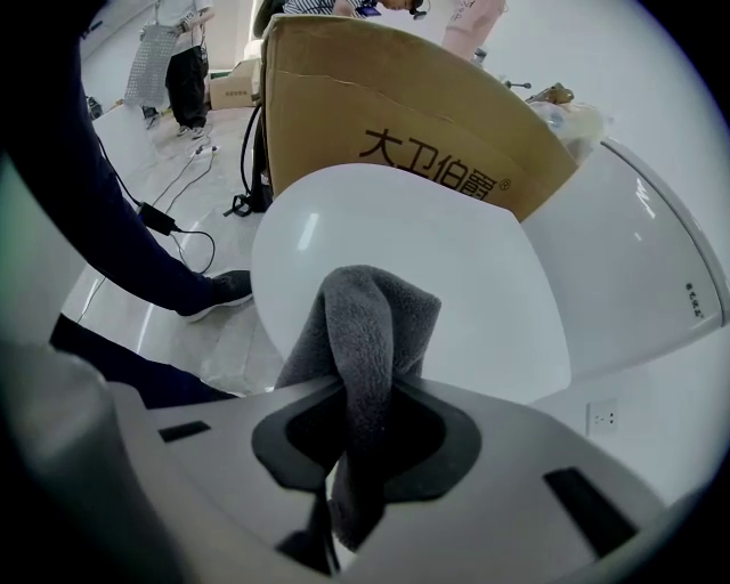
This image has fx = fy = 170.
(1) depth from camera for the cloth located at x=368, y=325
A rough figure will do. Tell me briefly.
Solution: Along the camera's viewing axis, the cloth located at x=368, y=325 is 9 cm out.
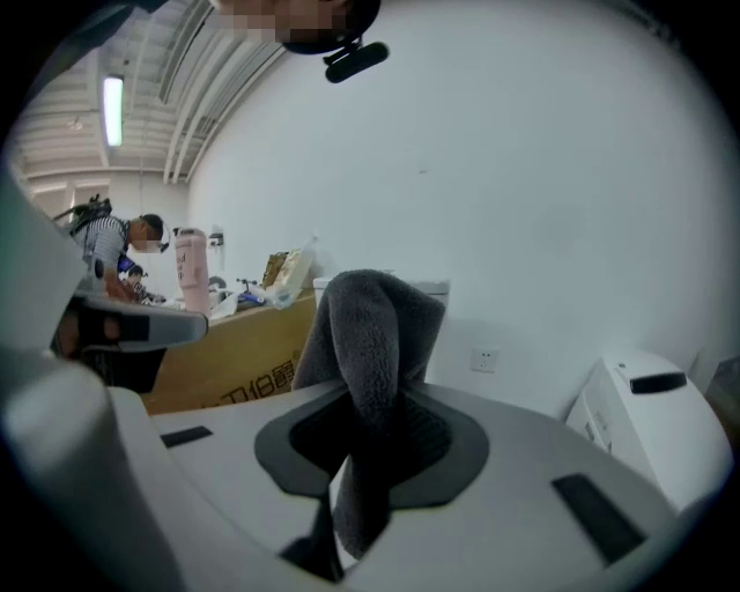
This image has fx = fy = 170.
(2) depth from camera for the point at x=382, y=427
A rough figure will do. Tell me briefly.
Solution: Along the camera's viewing axis, the point at x=382, y=427 is 8 cm out.
